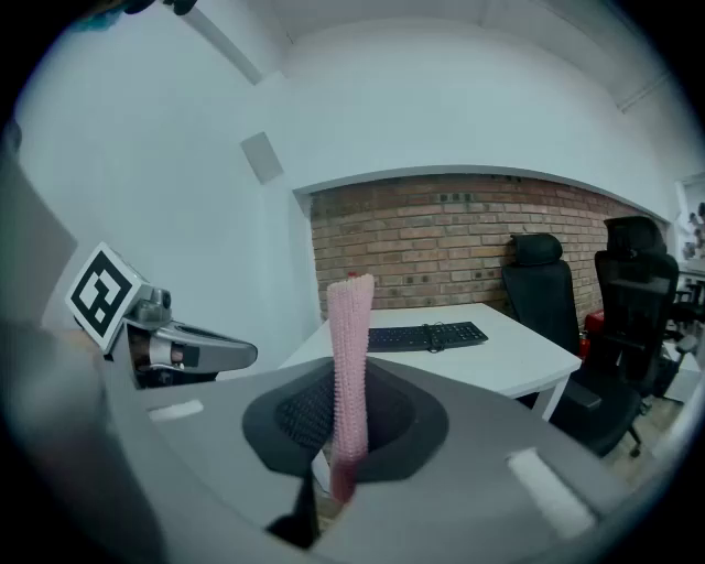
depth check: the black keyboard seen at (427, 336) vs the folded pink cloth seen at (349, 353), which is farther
The black keyboard lies farther out.
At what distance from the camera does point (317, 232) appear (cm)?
About 92.2 centimeters.
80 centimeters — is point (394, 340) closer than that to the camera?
yes
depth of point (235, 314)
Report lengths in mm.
It's roughly 562 millimeters from the lens.
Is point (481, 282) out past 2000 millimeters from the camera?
no
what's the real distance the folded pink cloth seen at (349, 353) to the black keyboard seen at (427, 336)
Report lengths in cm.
I'd say 47.8 centimeters.
